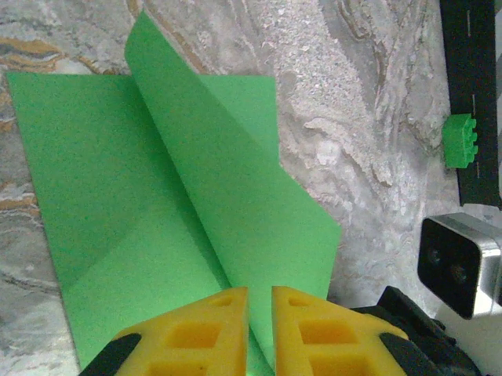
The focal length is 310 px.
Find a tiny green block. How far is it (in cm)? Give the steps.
Location: (459, 136)
Endpoints: (460, 114), (460, 168)
Size in the image = 168 − 114 = 54 px
Real size ≈ 5.6 cm
Distance = focal length × real size / size in the image = 310 × 5.6 / 54 = 32.1 cm
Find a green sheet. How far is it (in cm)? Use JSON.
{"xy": [171, 205], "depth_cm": 11.5}
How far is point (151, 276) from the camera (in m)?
0.11
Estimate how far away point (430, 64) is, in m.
0.28
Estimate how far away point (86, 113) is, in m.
0.09
